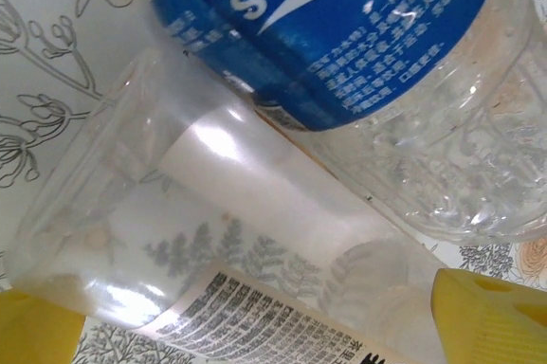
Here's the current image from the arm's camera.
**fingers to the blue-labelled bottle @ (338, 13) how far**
roughly 68mm

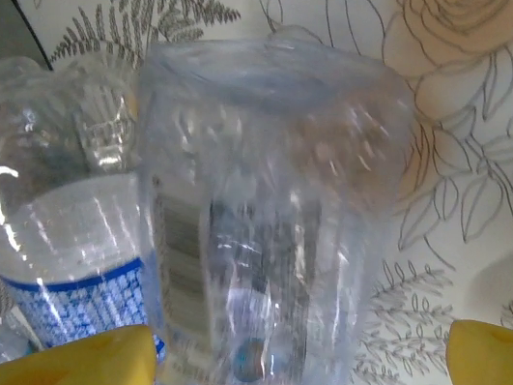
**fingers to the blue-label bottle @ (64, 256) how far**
roughly 64mm

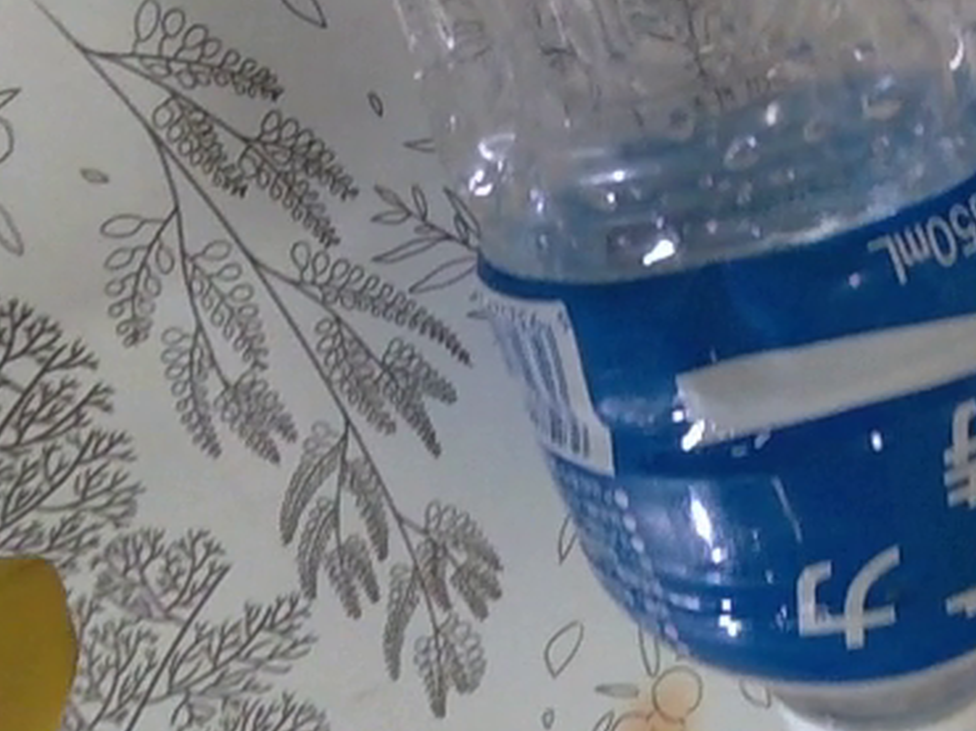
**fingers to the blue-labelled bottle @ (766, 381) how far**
roughly 26mm

